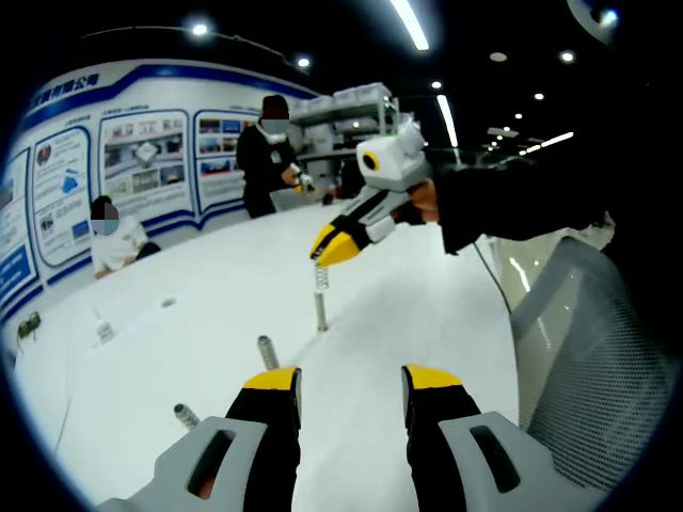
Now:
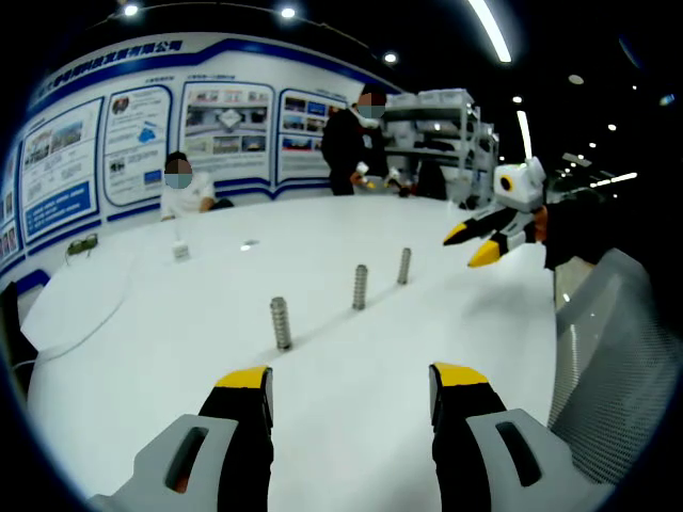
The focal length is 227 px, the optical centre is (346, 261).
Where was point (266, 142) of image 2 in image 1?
[184, 171]
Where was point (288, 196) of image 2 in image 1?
[213, 225]
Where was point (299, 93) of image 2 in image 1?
[213, 113]
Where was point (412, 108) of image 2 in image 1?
[328, 110]
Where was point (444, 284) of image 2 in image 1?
[373, 318]
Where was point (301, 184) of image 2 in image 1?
[225, 208]
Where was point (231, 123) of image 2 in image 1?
[147, 157]
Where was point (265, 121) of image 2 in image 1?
[181, 148]
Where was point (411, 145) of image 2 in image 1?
[330, 148]
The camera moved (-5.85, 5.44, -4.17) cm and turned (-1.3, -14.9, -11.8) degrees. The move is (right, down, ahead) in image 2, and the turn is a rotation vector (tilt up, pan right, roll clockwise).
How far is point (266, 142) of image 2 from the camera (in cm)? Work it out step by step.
Same point in image 1: (184, 171)
Lens distortion: too large to triangulate
Estimated depth ≈ 194.8 cm
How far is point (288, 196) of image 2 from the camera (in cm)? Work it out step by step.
Same point in image 1: (213, 225)
Lens distortion: too large to triangulate
Estimated depth ≈ 236.6 cm
